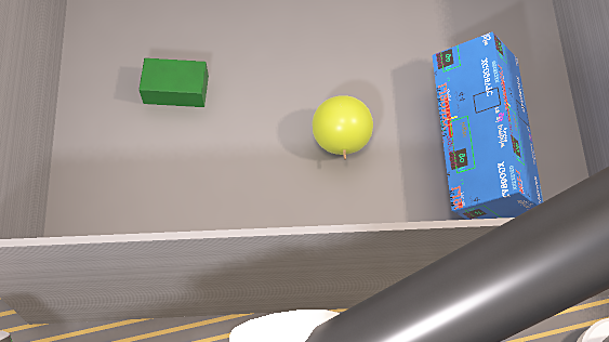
Question: The box seen at (486, 130) — depth in inches?
Answer: 33.8 in or so.

Question: What's the range from the camera to the block seen at (173, 82) in inches?
Answer: It's 36.9 in away.

Question: depth from camera for the point at (34, 99)
(in inches)
Answer: The camera is 34.5 in from the point at (34, 99).

Question: Of the point at (70, 150) and the point at (409, 284), which has the smaller depth?
Answer: The point at (409, 284) is closer.

Question: What's the camera depth reading for the point at (65, 315) in inches?
Answer: About 33.1 in.

Question: Camera-to-point at (267, 65) range in inches?
Answer: It's about 38.9 in away.

